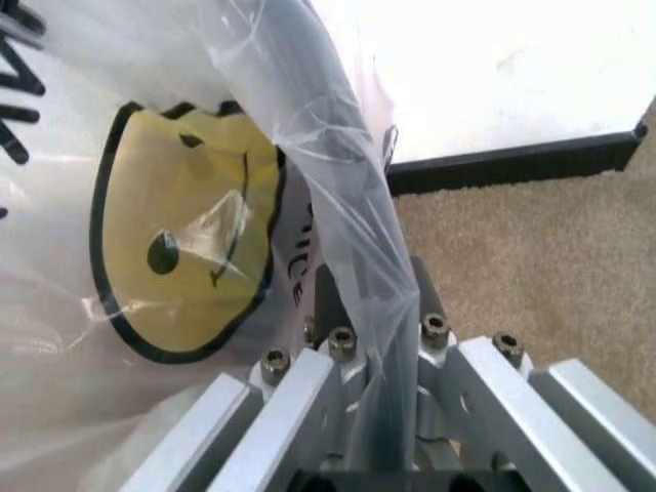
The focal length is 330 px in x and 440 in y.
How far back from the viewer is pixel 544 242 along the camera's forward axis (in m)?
0.435

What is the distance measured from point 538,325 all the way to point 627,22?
25.2 centimetres

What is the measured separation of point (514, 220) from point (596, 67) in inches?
6.19

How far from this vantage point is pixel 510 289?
0.423 m

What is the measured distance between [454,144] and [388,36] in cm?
15.4

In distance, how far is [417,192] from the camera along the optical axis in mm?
496

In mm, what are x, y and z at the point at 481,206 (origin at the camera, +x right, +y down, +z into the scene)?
(222, -45, 472)

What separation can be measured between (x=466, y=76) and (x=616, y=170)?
0.255 m

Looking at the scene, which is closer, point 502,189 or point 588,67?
point 588,67

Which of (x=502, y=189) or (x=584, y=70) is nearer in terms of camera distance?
(x=584, y=70)

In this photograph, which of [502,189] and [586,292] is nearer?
[586,292]

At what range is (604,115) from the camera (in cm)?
40.4

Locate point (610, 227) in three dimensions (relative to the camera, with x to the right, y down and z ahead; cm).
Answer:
(36.4, -2.1, 42.0)

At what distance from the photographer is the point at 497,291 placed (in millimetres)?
426

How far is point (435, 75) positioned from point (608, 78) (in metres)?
0.194

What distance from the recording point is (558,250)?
16.80 inches

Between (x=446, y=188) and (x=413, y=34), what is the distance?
0.645ft

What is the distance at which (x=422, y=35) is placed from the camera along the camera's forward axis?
34.3cm

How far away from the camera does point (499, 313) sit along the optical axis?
41.5cm

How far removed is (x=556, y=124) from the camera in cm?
41.5

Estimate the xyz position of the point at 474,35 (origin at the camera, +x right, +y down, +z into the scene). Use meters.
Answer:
(0.153, -0.165, 0.340)
